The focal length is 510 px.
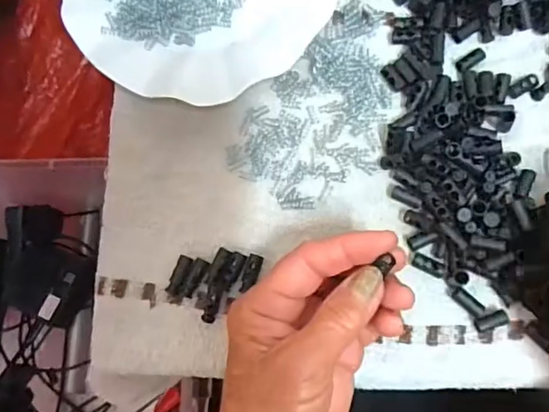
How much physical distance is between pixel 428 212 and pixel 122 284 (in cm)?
19.3

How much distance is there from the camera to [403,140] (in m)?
0.320

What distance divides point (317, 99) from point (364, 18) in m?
0.066

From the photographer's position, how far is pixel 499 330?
30.3 centimetres

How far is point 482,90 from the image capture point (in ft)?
1.054

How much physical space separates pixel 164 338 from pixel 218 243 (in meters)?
0.065

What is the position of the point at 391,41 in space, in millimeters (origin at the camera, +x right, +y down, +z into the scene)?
(79, -111, 341)

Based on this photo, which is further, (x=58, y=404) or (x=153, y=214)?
(x=58, y=404)

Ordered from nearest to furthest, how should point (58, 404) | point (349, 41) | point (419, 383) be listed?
point (419, 383)
point (349, 41)
point (58, 404)

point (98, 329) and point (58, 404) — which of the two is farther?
point (58, 404)

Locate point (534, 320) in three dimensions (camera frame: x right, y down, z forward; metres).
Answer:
(0.152, 0.066, 0.303)

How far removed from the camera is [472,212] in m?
0.303

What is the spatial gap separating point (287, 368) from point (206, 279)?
3.75 inches

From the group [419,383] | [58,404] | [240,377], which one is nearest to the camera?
[240,377]

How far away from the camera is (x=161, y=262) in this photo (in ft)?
1.062

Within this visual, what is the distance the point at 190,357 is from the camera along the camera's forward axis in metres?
0.311

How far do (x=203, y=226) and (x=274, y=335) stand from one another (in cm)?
9.8

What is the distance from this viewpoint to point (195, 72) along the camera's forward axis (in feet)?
1.082

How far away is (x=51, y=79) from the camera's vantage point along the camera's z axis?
71.0 cm

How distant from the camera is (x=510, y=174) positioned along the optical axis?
316 mm

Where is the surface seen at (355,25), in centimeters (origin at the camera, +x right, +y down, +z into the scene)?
(5.5, -12.3, 34.3)

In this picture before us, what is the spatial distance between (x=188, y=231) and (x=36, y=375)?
387mm
